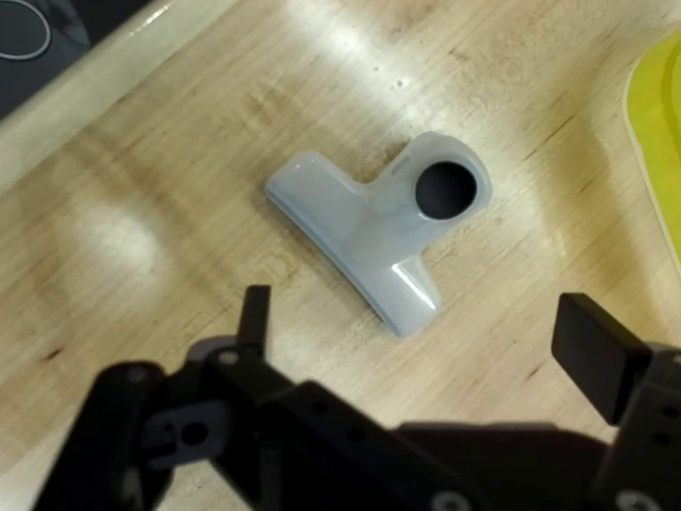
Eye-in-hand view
Say the depth of the point at (607, 253). Measure in cm. Format: JSON
Answer:
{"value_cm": 26.1}
Depth to the point at (148, 425), please. Measure in cm. Format: JSON
Answer:
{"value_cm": 9.5}
From where this photo was taken, how far away is the point at (618, 25), in cm? Format: JSON
Answer:
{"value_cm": 25.1}
What depth would a depth sensor at the camera report for the point at (3, 91), in cm? Format: JSON
Answer:
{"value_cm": 107.6}
Is the point at (62, 157) nearer the camera than the point at (364, 345), or is it the reverse? Format: JSON
Answer:
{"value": "point at (62, 157)"}
what depth is the point at (303, 120) at
Measure in cm. Format: JSON
Answer:
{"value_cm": 21.8}
